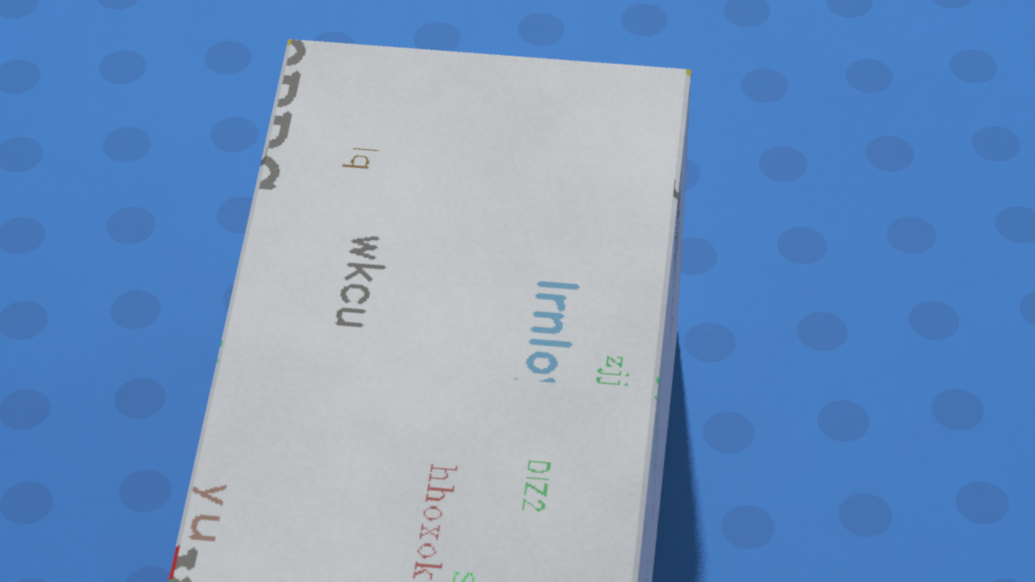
Query: How far into the scene is the surface at (591, 191), counting from the camera? No need to be exact. Say it as you would aloud.
Result: Five hundred three millimetres
Query: Which is at a greater distance from the camera, the surface at (337, 352) or the surface at (367, 20)?
Result: The surface at (367, 20)
Query: Looking at this photo, would you say the surface at (620, 41) is nearer to the camera than the surface at (550, 558)?
Result: No
Query: Tell me the distance from the viewpoint to the surface at (225, 495). No need to be exact. Say it as you would aloud.
Result: Four hundred sixty-five millimetres
